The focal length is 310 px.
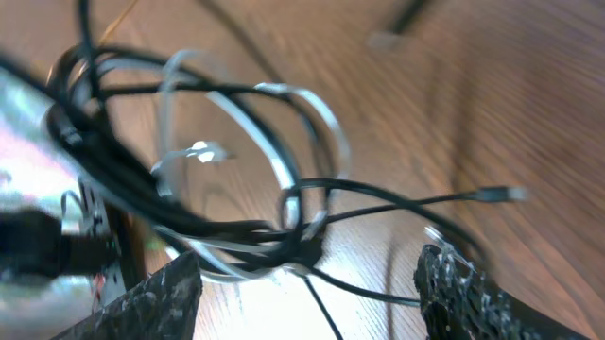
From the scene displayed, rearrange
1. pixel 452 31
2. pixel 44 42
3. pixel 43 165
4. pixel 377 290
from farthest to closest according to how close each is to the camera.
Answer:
pixel 43 165, pixel 44 42, pixel 452 31, pixel 377 290

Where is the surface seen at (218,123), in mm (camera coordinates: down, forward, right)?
(-69, 469, -124)

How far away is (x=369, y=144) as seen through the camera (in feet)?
1.114

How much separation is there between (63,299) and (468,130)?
542mm

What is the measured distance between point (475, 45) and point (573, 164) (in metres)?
0.147

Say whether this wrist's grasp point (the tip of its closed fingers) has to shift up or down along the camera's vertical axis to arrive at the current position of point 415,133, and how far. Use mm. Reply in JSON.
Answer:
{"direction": "up", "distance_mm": 71}

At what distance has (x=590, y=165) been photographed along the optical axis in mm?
243

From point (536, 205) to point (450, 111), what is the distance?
0.113 metres

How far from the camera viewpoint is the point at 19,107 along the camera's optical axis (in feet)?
2.555

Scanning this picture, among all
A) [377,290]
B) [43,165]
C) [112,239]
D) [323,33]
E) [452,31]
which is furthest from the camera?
[43,165]

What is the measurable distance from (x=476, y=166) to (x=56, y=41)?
907 mm

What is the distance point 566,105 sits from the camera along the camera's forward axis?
0.262m

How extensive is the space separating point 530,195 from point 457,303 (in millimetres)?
240

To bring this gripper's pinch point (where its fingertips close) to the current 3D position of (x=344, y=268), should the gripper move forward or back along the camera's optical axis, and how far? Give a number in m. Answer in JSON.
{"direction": "forward", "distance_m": 0.219}

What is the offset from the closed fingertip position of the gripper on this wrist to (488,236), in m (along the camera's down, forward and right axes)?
(0.024, 0.167, 0.162)

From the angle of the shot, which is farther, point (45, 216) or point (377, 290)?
point (45, 216)

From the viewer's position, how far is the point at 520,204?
258 mm

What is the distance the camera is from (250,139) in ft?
1.401

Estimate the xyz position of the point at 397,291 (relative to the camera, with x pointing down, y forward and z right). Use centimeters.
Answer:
(11.4, 28.4, 9.1)

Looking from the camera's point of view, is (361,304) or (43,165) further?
(43,165)

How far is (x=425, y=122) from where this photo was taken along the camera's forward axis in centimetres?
31.6

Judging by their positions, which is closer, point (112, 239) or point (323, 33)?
point (323, 33)

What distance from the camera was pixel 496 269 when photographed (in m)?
0.252

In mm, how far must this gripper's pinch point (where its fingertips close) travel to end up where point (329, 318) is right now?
243

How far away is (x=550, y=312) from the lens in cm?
22.9

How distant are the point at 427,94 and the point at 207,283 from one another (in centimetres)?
34.6

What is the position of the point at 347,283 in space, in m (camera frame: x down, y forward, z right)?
(0.116, 0.308, 0.048)
